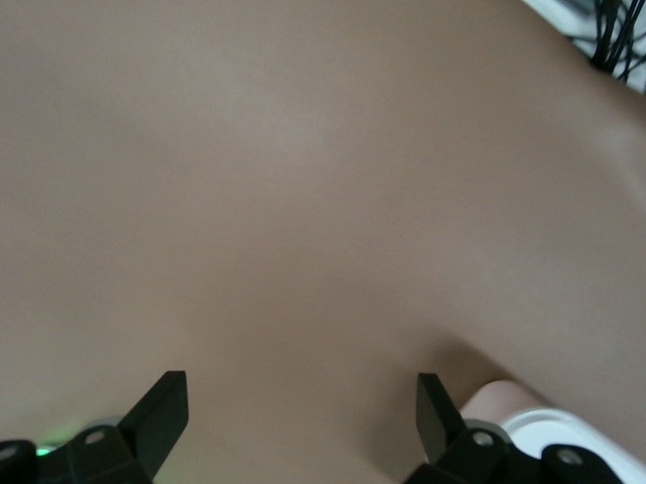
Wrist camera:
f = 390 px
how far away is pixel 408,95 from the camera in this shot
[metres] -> Approximately 0.566 metres.
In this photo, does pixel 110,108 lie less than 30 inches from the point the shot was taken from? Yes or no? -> yes
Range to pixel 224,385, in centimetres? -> Approximately 63.0 centimetres.
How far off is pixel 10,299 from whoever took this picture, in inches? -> About 24.8 inches.
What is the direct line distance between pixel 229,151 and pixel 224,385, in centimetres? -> Around 37.1 centimetres, point to point.
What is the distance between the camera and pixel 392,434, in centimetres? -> Maybe 62.6 centimetres.
